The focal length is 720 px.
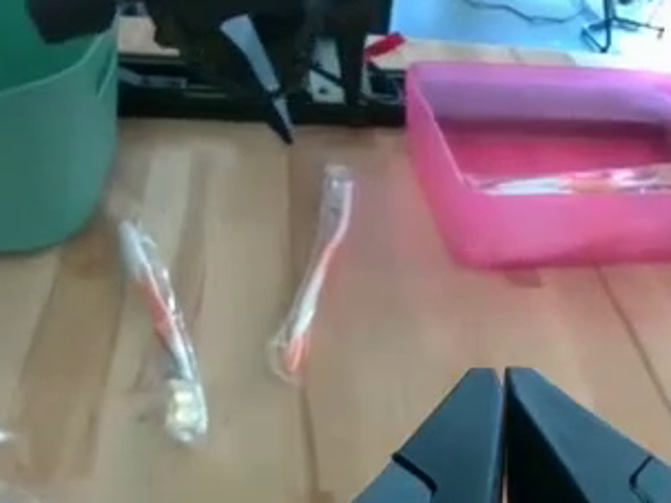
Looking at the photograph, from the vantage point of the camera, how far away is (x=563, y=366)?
1.369ft

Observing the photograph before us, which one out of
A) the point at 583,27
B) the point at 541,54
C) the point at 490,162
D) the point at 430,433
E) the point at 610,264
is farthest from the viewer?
the point at 583,27

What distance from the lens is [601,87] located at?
0.61 metres

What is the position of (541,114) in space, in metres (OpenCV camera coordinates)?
(0.181, -0.121, 0.616)

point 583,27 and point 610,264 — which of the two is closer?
point 610,264

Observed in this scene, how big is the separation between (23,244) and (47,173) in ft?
0.17

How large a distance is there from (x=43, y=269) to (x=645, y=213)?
384mm

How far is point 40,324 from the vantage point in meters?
0.42

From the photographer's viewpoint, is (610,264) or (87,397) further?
(610,264)

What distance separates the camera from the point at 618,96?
620mm

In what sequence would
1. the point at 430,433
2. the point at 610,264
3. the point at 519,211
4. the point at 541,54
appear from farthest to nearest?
the point at 541,54 → the point at 610,264 → the point at 519,211 → the point at 430,433

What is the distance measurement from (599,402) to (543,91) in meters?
0.31

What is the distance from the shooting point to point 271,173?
0.56 m

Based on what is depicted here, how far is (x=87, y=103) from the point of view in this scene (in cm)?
43.9

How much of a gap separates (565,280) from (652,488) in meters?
0.44

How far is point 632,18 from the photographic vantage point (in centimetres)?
317.4

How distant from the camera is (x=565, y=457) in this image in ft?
0.24

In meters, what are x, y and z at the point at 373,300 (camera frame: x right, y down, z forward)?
(0.025, 0.031, 0.454)

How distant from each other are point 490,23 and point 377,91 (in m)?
2.68

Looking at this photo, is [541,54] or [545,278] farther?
[541,54]

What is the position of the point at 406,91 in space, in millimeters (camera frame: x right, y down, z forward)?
(64, -139, 634)

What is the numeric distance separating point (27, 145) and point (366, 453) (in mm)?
243

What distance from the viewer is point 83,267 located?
18.20 inches
